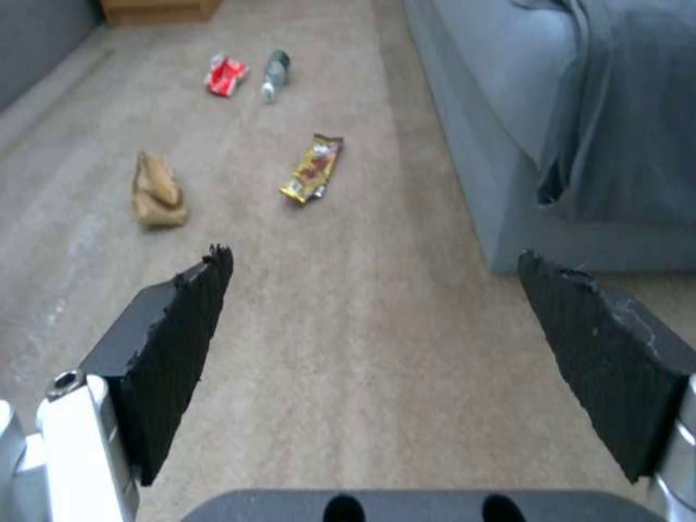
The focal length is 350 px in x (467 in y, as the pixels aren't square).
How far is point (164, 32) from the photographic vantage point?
138.1cm

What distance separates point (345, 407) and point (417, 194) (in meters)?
0.383

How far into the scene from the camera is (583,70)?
0.354m

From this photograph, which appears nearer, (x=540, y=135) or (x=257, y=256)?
(x=540, y=135)

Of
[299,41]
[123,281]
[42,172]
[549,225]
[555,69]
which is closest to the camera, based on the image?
[555,69]

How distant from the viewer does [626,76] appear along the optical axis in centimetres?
35.8

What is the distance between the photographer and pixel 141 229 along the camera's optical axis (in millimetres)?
684

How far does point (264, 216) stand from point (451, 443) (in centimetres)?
45.6

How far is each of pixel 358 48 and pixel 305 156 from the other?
0.571 metres

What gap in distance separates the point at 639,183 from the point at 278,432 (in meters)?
0.486

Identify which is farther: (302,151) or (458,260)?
(302,151)

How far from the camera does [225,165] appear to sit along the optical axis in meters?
0.806

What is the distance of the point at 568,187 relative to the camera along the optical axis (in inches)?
15.36

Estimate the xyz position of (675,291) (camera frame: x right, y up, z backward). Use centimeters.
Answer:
(49.1, -3.1, -53.1)

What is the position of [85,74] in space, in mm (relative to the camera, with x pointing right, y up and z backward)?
(-877, 473, -1163)

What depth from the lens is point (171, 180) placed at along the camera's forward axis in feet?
2.316

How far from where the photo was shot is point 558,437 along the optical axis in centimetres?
42.8

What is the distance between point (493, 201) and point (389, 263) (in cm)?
18.1

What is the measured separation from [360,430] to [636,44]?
429mm

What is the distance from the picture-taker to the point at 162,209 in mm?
665

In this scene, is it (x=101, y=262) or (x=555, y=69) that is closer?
(x=555, y=69)

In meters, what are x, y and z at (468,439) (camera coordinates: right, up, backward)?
(0.145, -0.161, -0.430)

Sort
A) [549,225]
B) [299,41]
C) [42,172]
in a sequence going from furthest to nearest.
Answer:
1. [299,41]
2. [42,172]
3. [549,225]
